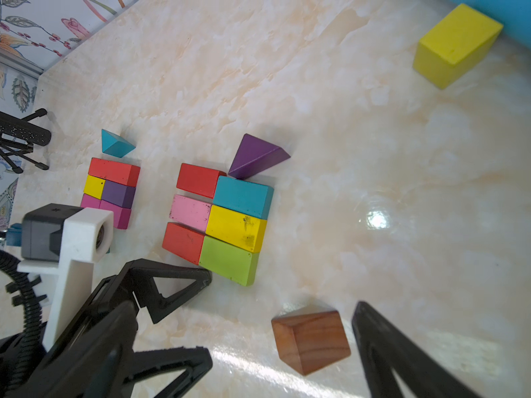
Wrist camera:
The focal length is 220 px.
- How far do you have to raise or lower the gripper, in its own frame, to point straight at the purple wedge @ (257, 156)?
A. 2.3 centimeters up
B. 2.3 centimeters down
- A
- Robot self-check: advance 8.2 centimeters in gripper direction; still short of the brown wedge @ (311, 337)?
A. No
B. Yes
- A
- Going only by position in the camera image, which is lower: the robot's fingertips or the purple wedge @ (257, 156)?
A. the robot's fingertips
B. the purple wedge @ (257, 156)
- A
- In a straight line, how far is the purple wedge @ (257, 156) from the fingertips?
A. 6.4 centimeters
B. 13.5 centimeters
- B
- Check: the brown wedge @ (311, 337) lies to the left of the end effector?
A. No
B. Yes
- A
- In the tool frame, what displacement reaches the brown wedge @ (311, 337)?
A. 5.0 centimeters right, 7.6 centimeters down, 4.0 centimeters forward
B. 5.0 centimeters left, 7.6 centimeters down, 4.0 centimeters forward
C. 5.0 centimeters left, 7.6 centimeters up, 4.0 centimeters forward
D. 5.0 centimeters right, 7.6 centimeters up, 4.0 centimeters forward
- A
